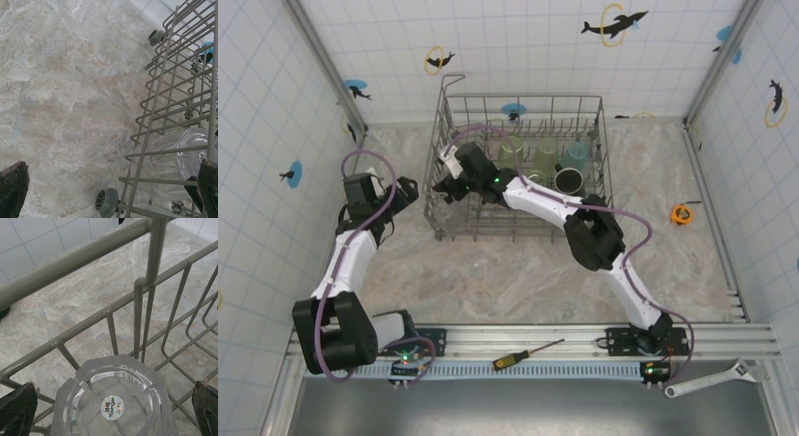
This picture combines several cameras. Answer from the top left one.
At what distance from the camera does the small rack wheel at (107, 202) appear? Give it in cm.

21.4

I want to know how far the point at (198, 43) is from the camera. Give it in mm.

484

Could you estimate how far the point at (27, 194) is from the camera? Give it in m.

0.200

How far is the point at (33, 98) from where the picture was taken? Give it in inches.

9.3

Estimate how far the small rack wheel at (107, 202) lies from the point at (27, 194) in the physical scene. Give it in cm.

9.3

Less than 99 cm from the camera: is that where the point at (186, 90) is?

Yes.

